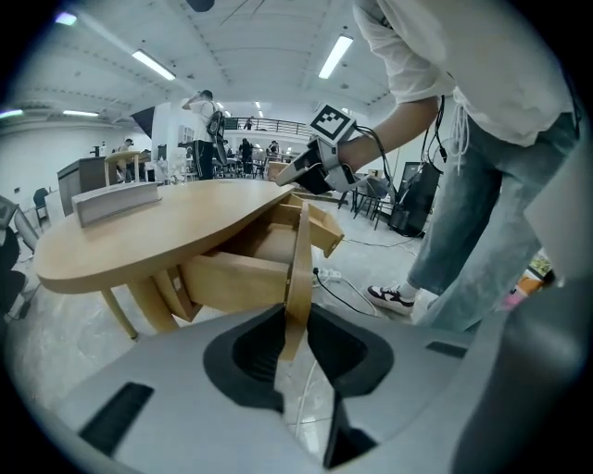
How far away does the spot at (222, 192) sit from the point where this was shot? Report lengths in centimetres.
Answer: The camera is 36.3 cm from the spot at (222, 192).
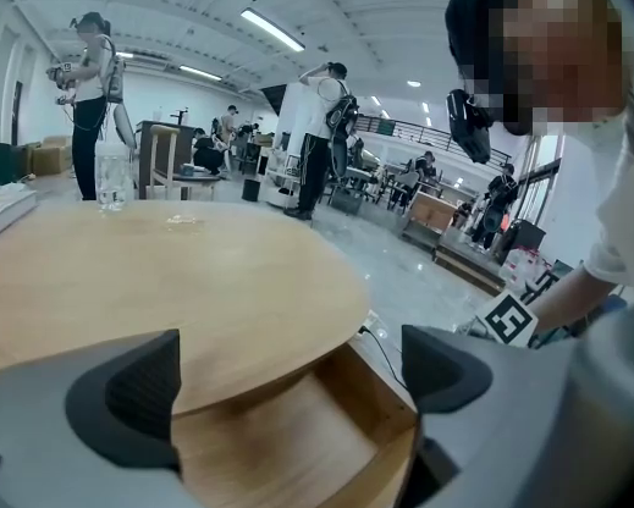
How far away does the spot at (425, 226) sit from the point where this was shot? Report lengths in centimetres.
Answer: The camera is 270.2 cm from the spot at (425, 226).
